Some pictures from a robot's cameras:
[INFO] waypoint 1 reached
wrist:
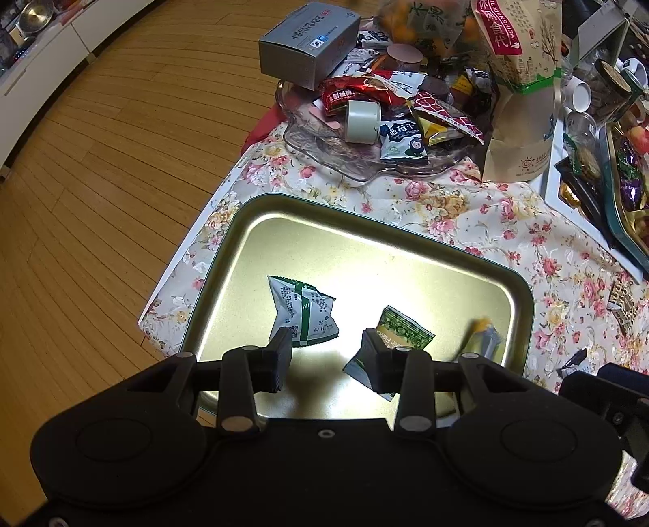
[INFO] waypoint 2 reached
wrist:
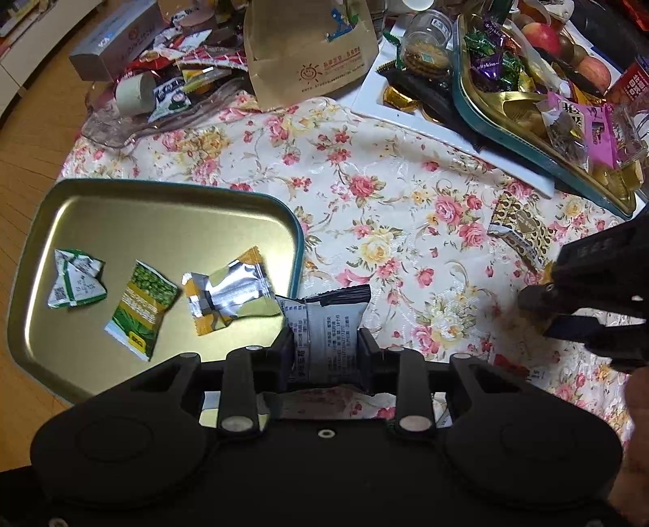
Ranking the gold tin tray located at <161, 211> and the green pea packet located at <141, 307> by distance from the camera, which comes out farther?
The gold tin tray
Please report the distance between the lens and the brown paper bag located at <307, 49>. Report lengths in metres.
0.229m
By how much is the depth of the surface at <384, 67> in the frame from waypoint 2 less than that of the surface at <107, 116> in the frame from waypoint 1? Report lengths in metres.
0.499m
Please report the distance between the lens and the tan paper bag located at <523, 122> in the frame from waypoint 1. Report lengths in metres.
0.247m
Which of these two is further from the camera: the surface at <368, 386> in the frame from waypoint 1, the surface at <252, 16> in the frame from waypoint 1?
The surface at <252, 16> in the frame from waypoint 1
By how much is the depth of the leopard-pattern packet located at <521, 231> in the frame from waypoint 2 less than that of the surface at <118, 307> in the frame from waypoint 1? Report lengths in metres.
0.362m
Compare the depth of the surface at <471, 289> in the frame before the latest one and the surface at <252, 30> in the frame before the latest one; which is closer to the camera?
The surface at <471, 289> in the frame before the latest one
